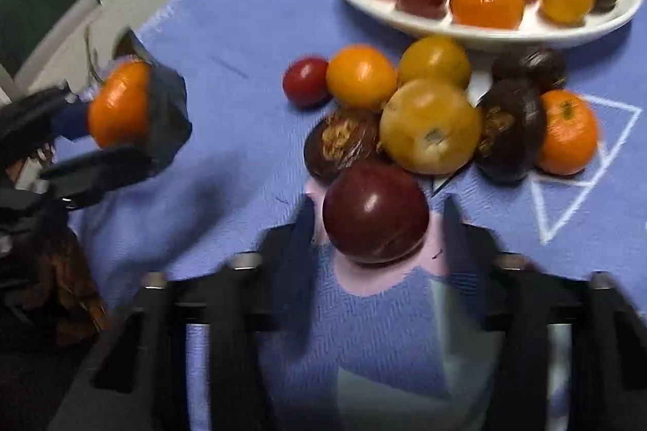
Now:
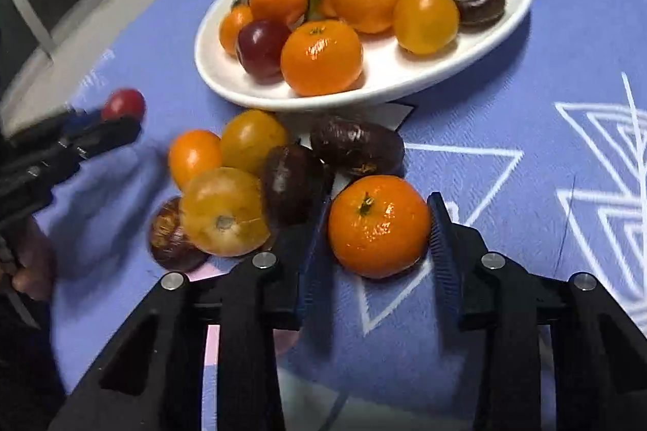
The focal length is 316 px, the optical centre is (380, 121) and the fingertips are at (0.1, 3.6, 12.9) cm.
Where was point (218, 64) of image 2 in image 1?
out of view
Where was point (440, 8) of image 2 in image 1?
out of view
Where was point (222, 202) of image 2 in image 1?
[446, 113]
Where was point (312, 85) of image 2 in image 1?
[482, 24]
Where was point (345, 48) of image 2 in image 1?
[512, 0]
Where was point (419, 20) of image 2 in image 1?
out of view
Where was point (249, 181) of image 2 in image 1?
[463, 99]
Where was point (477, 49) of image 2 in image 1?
[607, 26]
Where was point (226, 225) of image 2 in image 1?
[434, 139]
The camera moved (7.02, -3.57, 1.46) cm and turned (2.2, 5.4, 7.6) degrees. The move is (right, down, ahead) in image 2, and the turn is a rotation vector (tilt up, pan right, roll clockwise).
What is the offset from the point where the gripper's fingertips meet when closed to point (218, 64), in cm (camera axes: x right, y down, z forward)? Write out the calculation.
Match in image 1: out of view, so can't triangulate
Depth ~ 20.0 cm
Right of the camera ~ -11.5 cm
Down from the camera ~ -4.1 cm
From the fingertips = (right, down, depth) - fingertips = (-11.5, -4.1, 20.0) - (0.1, 3.6, 12.9) = (-11.6, -7.7, 7.1) cm
Between the fingers? no
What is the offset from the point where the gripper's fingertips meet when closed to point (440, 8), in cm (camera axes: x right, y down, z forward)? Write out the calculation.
Match in image 1: out of view, so can't triangulate
Depth ~ 15.8 cm
Right of the camera ~ 3.2 cm
Down from the camera ~ -6.0 cm
From the fingertips = (right, down, depth) - fingertips = (3.2, -6.0, 15.8) - (0.1, 3.6, 12.9) = (3.1, -9.6, 2.9) cm
Between the fingers? no
